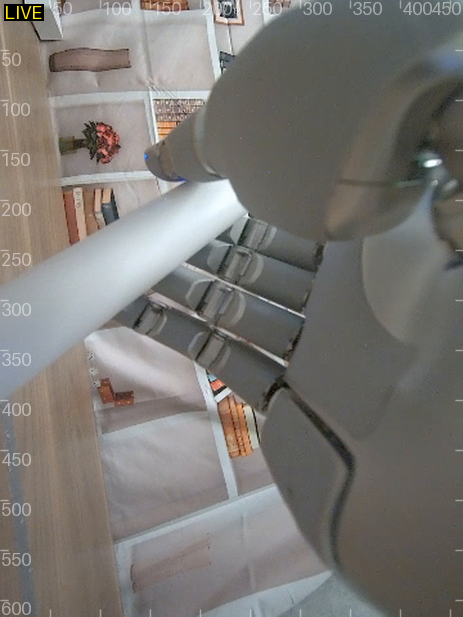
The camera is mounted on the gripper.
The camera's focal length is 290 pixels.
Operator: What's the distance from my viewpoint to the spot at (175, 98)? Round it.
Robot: About 60 centimeters
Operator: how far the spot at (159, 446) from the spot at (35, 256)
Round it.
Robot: About 40 centimeters
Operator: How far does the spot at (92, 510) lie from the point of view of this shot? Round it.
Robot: About 47 centimeters
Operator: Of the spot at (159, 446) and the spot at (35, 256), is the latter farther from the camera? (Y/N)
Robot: N
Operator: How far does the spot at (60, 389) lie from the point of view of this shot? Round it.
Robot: About 42 centimeters
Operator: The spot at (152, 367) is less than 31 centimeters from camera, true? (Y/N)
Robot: N
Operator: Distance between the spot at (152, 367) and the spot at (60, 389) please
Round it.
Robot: About 17 centimeters
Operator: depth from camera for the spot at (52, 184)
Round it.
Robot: About 52 centimeters
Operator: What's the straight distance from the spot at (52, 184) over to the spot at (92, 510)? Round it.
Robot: About 55 centimeters
